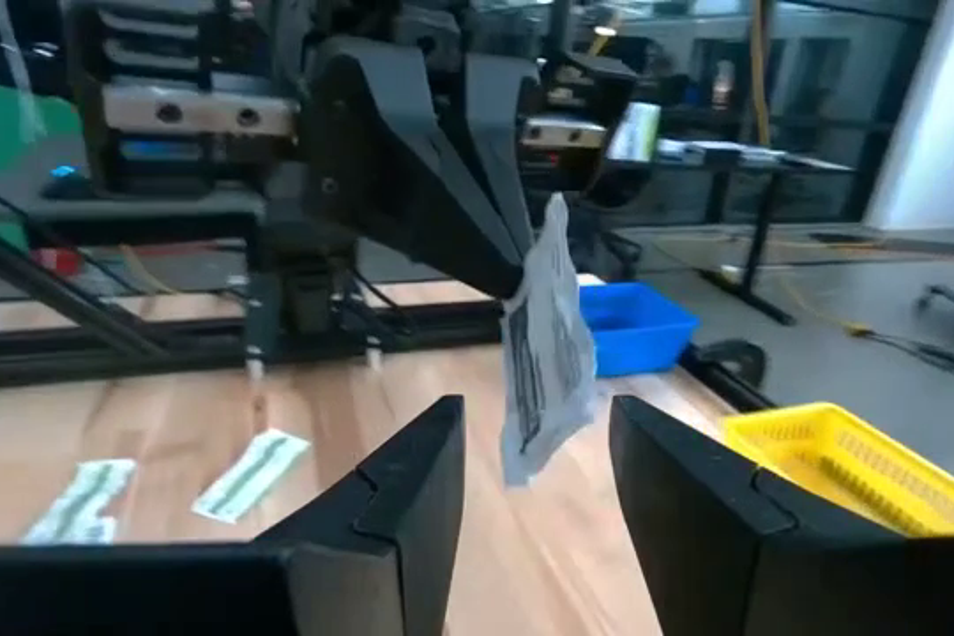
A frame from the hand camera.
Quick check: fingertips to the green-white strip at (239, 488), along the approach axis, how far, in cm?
22.2 centimetres
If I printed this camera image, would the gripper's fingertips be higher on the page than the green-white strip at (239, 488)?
yes
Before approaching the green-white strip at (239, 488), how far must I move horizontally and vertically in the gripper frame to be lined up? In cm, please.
18.1 centimetres left, 18.7 centimetres down
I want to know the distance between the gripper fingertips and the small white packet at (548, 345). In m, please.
0.017 metres
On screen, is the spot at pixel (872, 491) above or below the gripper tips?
below
